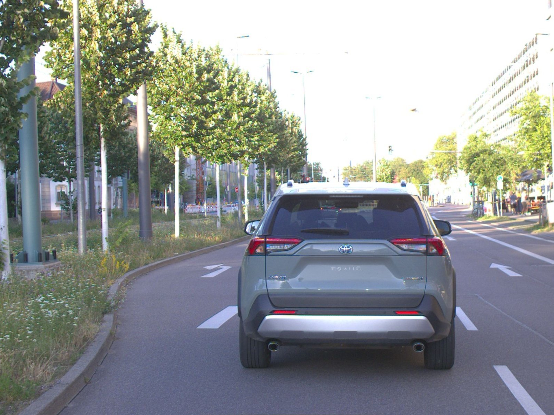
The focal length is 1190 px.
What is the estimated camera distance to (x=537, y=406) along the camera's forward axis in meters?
8.76

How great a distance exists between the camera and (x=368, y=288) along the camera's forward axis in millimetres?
8884

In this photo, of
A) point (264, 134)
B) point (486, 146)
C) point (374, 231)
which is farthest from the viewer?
point (486, 146)

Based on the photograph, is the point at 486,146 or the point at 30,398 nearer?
the point at 30,398

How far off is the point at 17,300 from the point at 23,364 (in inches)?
130

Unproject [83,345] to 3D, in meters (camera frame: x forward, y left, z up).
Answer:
(10.91, 1.77, -1.26)

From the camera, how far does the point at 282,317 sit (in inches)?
351

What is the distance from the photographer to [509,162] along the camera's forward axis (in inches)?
3131

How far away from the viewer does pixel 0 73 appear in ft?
56.4

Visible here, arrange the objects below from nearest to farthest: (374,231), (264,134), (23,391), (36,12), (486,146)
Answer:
(23,391) → (374,231) → (36,12) → (264,134) → (486,146)

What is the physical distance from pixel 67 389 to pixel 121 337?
351cm

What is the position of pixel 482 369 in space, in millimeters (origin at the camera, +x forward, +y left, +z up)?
(10698, -1860, -1460)

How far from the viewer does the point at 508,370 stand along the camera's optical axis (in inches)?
419

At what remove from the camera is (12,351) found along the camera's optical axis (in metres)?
9.66

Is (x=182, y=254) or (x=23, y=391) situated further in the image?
(x=182, y=254)

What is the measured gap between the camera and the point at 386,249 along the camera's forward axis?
350 inches

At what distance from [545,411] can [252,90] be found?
3913cm

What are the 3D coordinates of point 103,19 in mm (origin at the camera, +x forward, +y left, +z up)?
(26832, 3921, 4232)

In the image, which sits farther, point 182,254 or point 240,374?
point 182,254

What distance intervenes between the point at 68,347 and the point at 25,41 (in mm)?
7646

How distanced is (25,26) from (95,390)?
29.4 ft

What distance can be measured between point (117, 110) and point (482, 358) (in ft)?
57.7

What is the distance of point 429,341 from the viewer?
8.83 m
